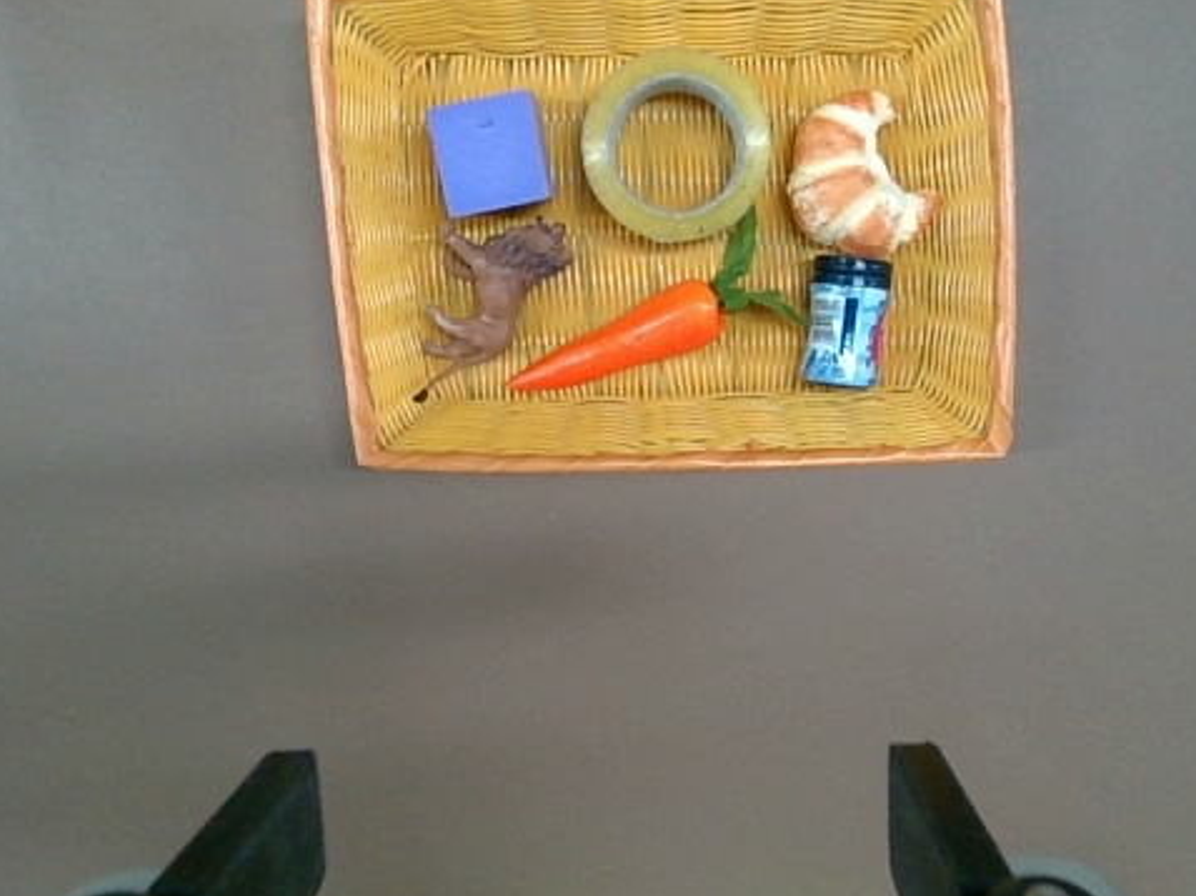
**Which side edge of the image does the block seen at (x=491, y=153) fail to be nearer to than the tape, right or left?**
Right.

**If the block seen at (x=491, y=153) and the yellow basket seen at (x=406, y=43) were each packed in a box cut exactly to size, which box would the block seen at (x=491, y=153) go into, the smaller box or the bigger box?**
The smaller box.

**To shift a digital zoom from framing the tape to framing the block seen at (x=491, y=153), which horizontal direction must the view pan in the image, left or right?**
Left.

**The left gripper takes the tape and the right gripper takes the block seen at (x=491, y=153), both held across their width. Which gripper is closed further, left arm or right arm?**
Right arm.

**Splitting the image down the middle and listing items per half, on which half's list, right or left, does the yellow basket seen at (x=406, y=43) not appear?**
Right.

